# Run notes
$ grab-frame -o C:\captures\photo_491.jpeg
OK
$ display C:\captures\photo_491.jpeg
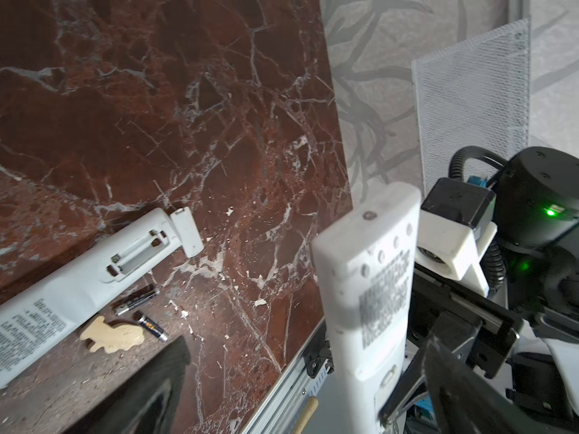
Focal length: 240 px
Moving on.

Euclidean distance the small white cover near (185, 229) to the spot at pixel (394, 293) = 27.8 centimeters
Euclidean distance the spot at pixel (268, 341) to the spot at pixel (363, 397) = 34.3 centimeters
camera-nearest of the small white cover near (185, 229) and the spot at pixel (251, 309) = the small white cover near (185, 229)
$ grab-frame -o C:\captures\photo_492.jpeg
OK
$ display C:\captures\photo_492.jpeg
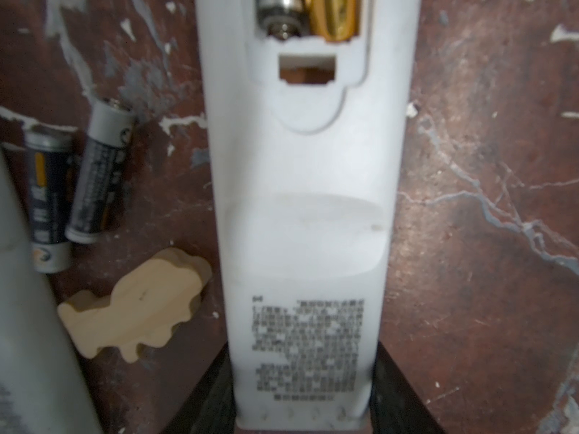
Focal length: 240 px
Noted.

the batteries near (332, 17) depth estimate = 5.2 centimeters
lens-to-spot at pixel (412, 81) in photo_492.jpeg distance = 6.6 centimeters
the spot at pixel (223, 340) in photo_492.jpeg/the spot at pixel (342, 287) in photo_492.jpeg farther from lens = the spot at pixel (223, 340) in photo_492.jpeg
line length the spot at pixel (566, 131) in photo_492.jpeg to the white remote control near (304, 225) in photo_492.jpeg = 8.1 centimeters
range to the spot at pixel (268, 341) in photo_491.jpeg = 43.9 centimeters
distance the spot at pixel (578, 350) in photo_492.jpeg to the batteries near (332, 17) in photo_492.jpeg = 13.8 centimeters
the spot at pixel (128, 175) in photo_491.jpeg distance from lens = 27.8 centimeters
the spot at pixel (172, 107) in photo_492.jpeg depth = 7.5 centimeters
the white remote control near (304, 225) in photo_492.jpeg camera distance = 6.2 centimeters
